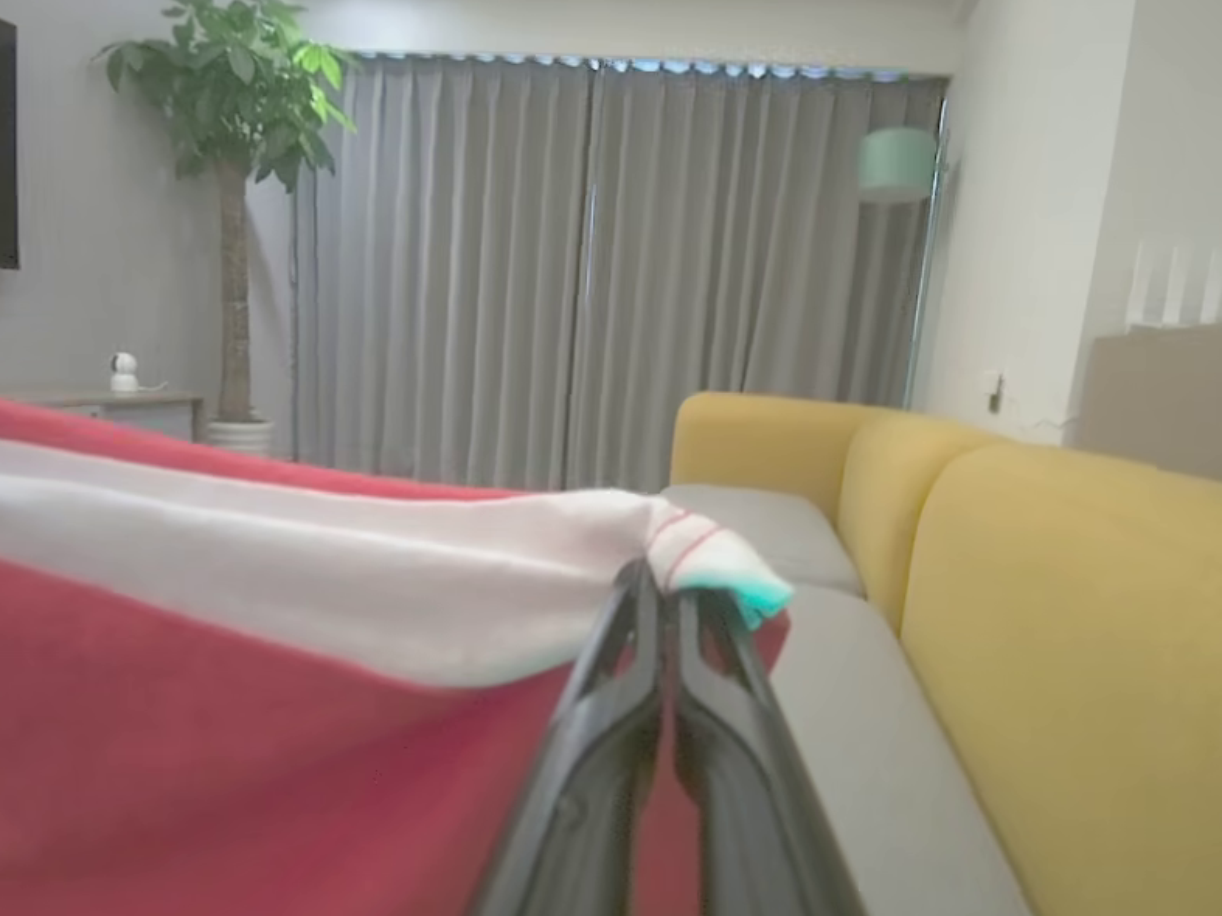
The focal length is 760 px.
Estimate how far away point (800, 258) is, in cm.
349.0
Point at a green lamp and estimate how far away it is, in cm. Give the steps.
Position in the image: (899, 162)
Opposite edges: (897, 126), (897, 204)
Size in pixels = 204 - 126 = 78 px
Physical size ≈ 27.6 cm
Distance = focal length · physical size / size in pixels = 760 · 27.6 / 78 = 268.9 cm
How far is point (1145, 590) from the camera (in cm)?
61.6
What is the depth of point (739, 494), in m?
2.45
